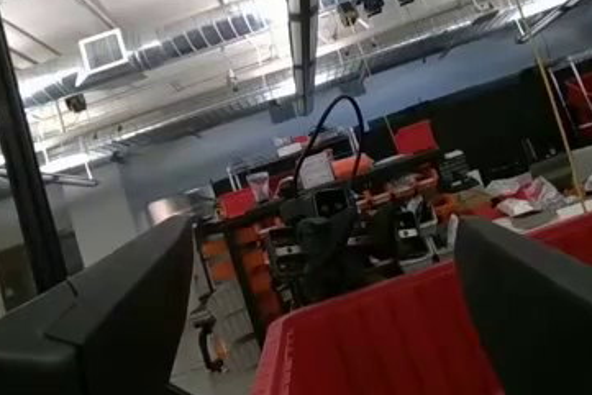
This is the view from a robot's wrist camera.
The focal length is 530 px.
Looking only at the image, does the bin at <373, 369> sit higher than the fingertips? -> No.
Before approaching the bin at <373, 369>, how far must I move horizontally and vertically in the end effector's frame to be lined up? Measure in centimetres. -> Move the gripper 8.5 cm to the right and 31.5 cm down.
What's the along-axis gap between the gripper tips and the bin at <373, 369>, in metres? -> Still 0.294 m.
